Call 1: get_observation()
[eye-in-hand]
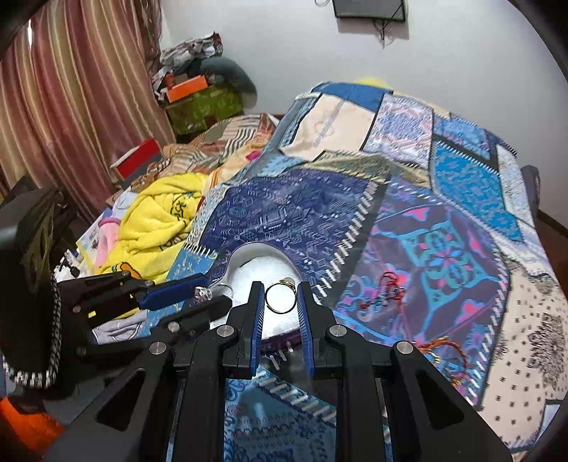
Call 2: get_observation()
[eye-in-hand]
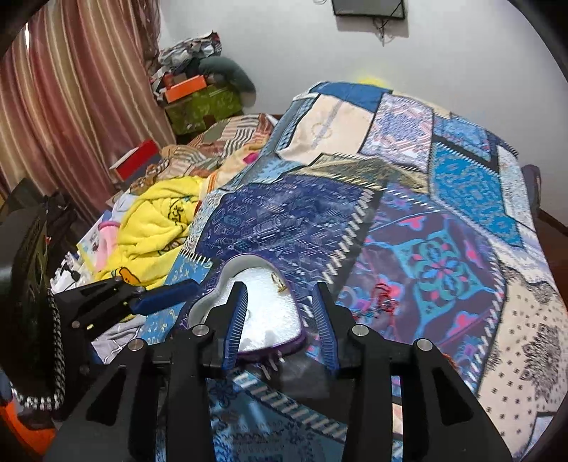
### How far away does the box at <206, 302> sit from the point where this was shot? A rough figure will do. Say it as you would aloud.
seven inches

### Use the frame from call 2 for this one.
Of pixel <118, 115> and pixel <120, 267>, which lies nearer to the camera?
pixel <120, 267>

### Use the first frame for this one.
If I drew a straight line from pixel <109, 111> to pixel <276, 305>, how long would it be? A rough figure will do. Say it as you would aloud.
seventy-three inches

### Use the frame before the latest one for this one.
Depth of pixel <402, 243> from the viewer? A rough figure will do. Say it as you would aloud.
eight inches

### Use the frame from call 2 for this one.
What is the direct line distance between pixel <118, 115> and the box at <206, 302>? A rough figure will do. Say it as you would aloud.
seventy-one inches

